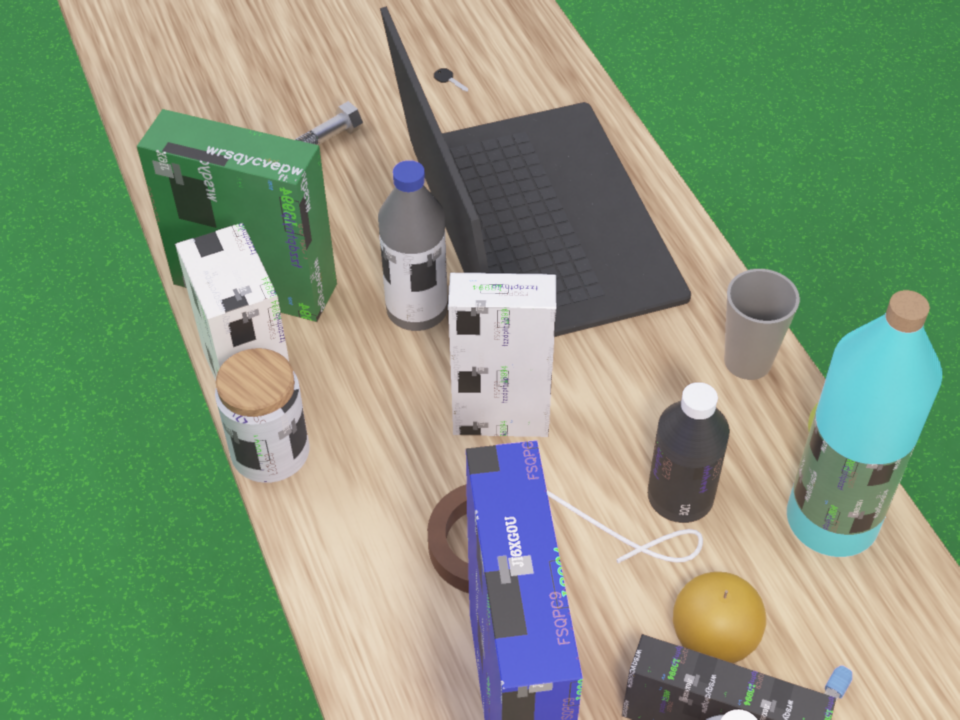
Straight-line distance, the box at pixel (248, 191) to the jar at pixel (262, 415)? (Unit: centimeters) 23 centimetres
For this image, determine the depth of the box at pixel (248, 191). (Unit: centimeters) 137 centimetres
Find the depth of the jar at pixel (262, 415). (Unit: centimeters) 129 centimetres
camera to the spot at (635, 228) distance pls
(Unit: centimeters) 156 centimetres
How far into the scene is the spot at (491, 329), counting from the camera? (Unit: centimeters) 127 centimetres
Order the spot at (935, 38) and the spot at (904, 465) by distance to the camera: which is closest? the spot at (904, 465)
Is the gap between the camera and the spot at (201, 486) smaller than 120 centimetres? (yes/no) no
